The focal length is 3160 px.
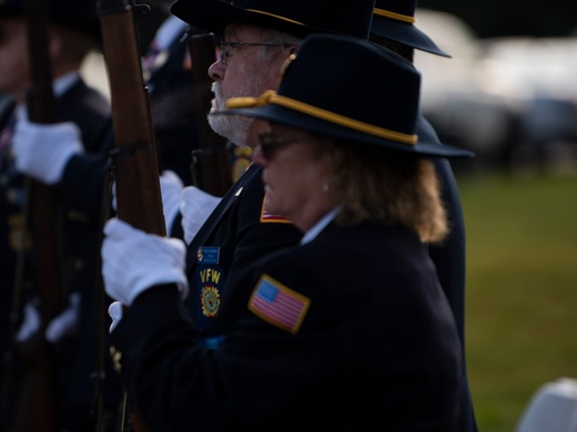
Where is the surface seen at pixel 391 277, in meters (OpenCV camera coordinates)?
(0.18, 0.11, 5.57)

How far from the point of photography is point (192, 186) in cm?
805

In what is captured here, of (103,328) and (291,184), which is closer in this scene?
(291,184)

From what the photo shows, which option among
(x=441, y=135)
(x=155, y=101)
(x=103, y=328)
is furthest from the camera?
(x=441, y=135)

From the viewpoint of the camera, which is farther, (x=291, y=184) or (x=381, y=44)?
(x=381, y=44)

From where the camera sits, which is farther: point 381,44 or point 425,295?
point 381,44

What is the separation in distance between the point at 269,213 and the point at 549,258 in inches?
797

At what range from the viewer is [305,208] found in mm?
5772

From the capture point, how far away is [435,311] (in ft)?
18.7

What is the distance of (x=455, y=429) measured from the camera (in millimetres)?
7241

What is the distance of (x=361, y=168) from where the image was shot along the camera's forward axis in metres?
5.69

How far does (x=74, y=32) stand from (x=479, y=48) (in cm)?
5056

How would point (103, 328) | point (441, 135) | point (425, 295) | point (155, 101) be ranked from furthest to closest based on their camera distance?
point (441, 135) → point (155, 101) → point (103, 328) → point (425, 295)

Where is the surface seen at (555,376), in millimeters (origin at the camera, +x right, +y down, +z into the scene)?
(1497, 900, 17794)

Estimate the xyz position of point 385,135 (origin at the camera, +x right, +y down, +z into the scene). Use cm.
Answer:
(17, -14, 565)

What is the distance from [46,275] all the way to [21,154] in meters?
0.40

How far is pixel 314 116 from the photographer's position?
5626 mm

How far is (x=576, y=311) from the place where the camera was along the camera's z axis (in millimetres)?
21458

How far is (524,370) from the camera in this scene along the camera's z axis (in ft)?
60.1

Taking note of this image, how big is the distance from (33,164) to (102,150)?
1.05 ft

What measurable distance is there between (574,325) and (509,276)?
13.4 ft

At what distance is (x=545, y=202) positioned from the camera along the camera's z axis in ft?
116

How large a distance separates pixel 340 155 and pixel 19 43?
5.03 m
